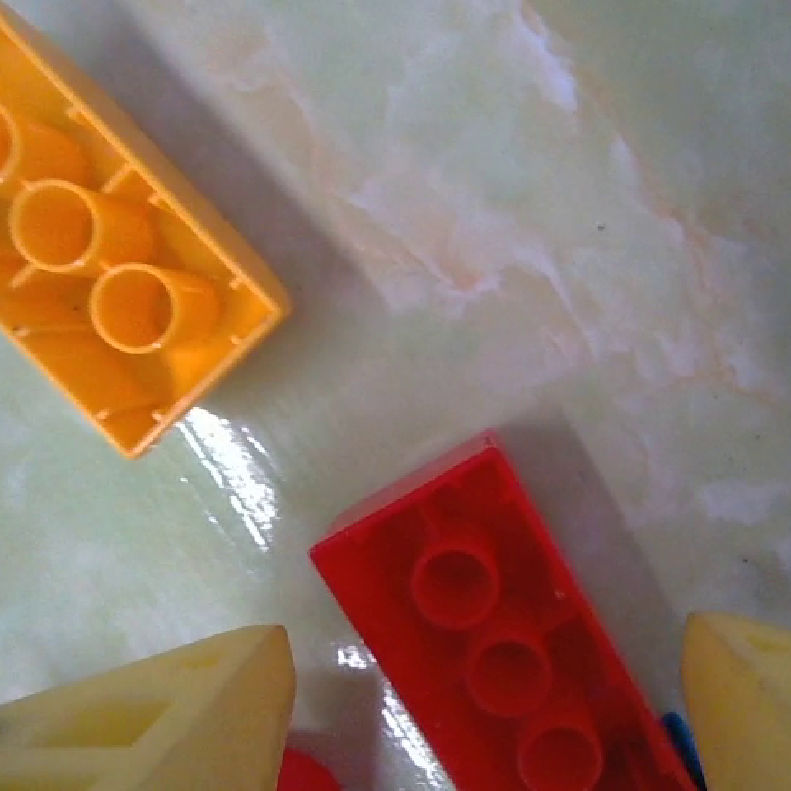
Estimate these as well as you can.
To center the orange-yellow plastic brick @ x=79, y=239 on the tool axis, the gripper moves 6.2cm left and 5.3cm up.
